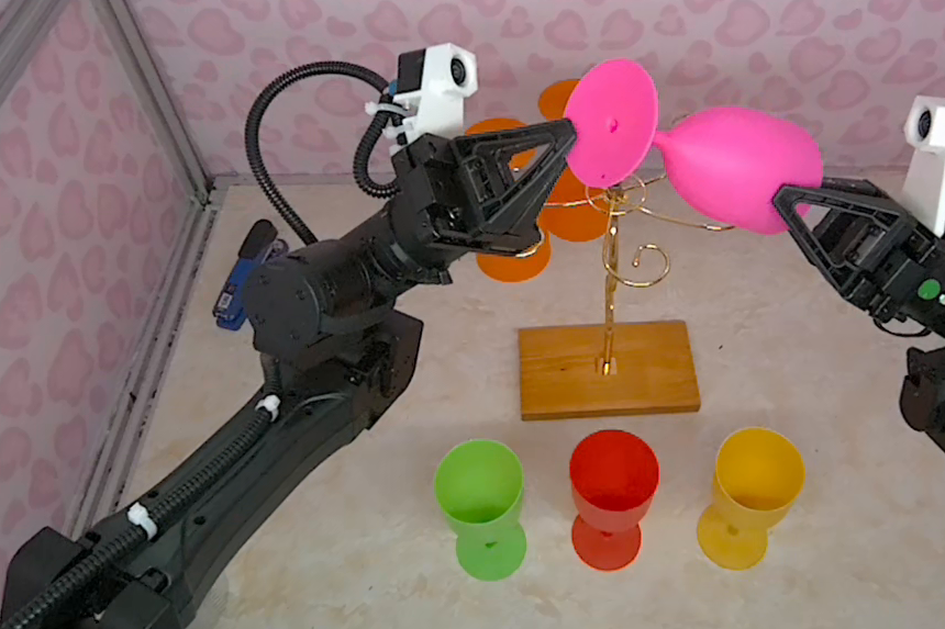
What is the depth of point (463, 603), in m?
0.847
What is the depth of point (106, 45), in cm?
102.9
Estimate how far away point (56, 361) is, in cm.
93.8
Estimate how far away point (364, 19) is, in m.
1.062
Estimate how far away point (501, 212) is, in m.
0.499
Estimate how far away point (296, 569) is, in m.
0.872
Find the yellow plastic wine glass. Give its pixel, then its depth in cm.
(758, 473), 80.9 cm
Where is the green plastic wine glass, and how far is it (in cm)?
(479, 485), 81.2 cm
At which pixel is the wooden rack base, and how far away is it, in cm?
(654, 361), 100.4 cm
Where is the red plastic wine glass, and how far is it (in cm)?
(615, 474), 78.3 cm
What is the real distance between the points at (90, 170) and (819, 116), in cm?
97.2
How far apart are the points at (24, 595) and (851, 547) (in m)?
0.764
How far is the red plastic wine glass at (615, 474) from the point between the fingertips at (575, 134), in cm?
40.6
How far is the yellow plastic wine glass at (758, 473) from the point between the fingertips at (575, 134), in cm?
46.7
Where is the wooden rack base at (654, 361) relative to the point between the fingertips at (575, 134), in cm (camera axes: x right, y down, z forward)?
11.2, 20.8, 50.7
